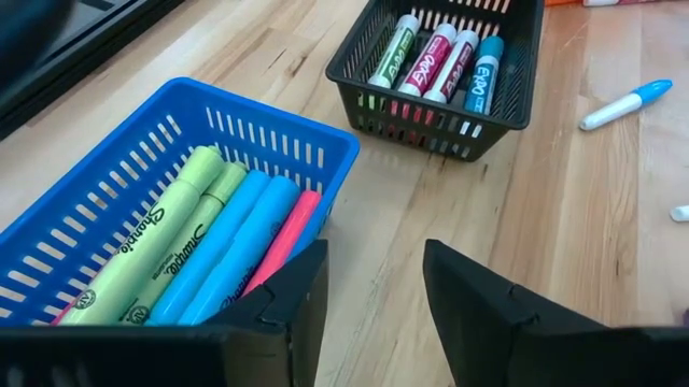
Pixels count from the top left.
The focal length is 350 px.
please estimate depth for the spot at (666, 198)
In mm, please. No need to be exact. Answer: 217 mm.
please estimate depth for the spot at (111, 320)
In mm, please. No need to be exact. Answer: 150 mm.
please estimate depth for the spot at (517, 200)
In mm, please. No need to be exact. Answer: 216 mm.
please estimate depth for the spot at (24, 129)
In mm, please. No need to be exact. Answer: 244 mm.
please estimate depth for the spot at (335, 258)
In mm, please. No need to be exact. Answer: 195 mm.
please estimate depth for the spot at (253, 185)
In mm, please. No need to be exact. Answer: 196 mm.
